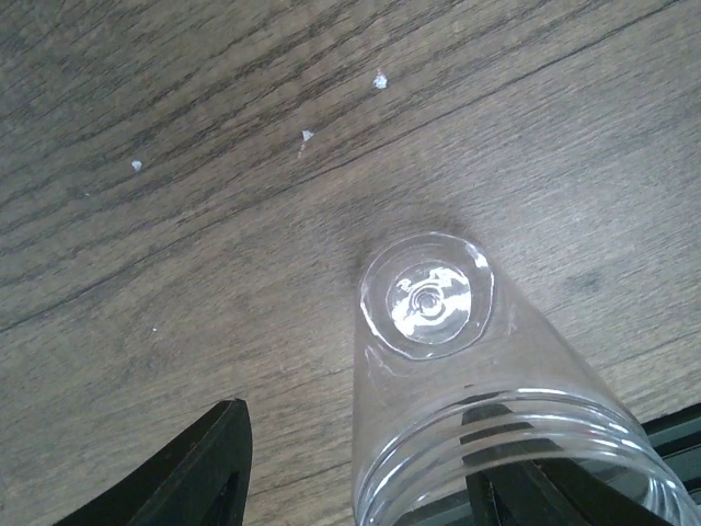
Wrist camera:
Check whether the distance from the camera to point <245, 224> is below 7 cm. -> no
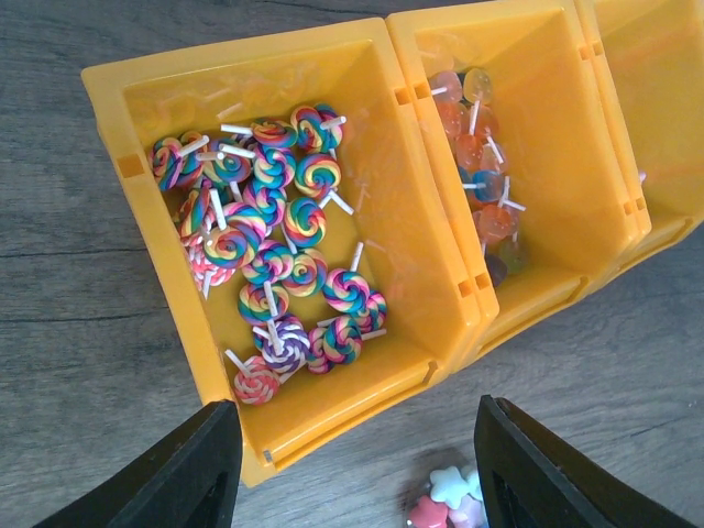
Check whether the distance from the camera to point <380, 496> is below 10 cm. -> no
